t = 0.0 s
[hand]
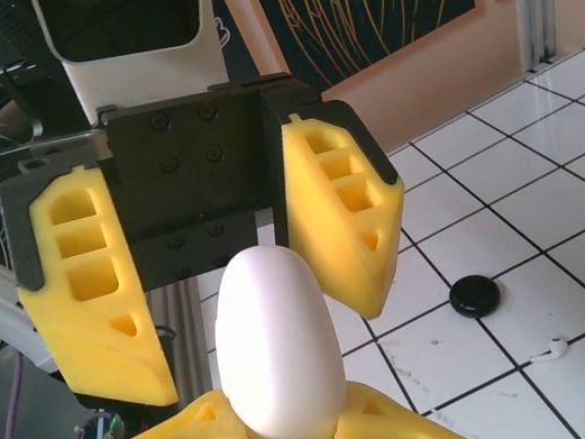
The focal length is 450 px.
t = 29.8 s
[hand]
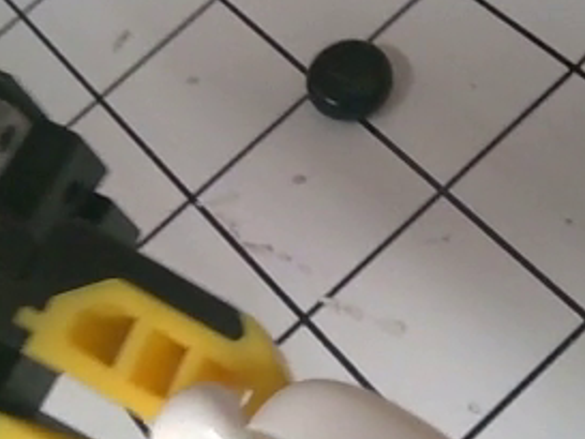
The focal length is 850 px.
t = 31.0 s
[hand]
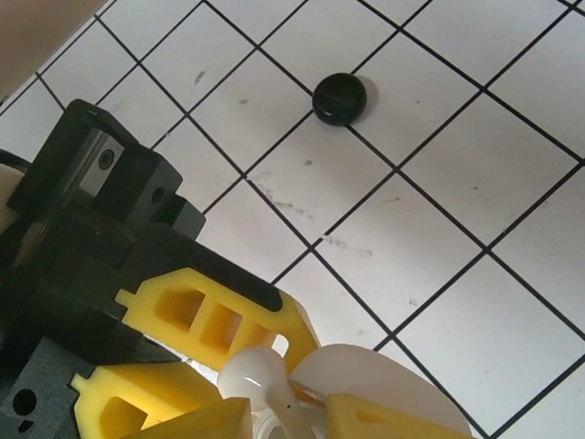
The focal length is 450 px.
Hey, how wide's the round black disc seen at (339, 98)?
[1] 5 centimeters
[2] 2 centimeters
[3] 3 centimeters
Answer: 1
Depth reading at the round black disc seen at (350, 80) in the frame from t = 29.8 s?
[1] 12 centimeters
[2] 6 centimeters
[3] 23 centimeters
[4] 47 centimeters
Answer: 4
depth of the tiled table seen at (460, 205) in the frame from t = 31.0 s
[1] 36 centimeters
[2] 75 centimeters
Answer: 1
